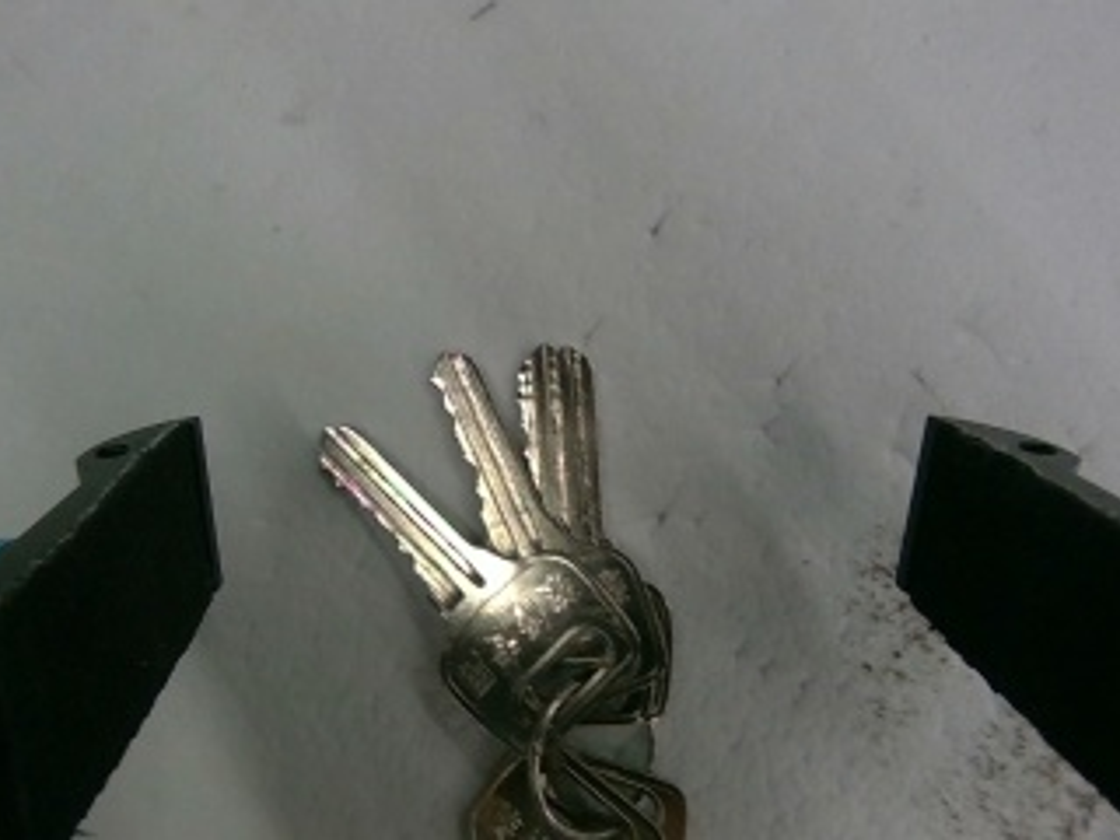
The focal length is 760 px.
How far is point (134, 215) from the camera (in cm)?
11.4
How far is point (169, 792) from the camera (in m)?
0.10
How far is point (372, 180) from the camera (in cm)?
11.4
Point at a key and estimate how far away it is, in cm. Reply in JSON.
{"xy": [544, 638], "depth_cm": 10.4}
